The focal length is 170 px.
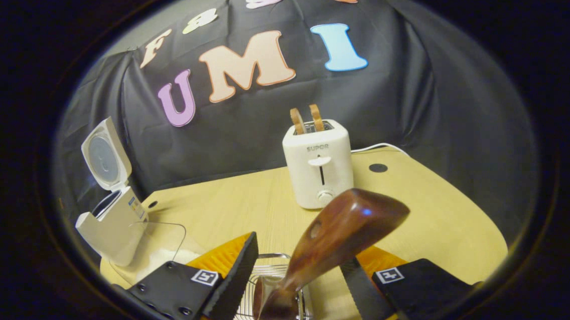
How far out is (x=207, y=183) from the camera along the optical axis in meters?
0.619

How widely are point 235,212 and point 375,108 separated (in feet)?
2.149

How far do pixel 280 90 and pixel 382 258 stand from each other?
26.78 inches

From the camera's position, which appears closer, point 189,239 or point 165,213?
point 189,239

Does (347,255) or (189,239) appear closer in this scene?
(347,255)

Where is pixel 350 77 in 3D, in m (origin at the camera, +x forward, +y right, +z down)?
(0.541, 0.256, -0.387)

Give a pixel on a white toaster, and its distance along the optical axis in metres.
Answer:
(319, 162), 0.275 metres

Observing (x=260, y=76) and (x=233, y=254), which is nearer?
(x=233, y=254)

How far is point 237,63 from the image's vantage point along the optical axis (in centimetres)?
57.2

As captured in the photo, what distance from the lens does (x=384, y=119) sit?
565 mm

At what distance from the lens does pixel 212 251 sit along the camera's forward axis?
0.097 meters

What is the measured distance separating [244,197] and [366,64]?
2.431 feet

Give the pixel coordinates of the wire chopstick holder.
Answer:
(306, 315)

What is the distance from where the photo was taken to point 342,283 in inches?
5.89

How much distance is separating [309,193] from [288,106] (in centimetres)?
46.4

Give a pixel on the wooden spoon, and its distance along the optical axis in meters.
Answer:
(337, 237), 0.062 meters

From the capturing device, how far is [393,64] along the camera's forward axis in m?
0.457

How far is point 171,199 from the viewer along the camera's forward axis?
0.545 metres

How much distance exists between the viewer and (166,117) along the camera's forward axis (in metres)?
0.679

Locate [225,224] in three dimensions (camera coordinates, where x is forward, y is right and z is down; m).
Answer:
(0.347, -0.150, 0.174)
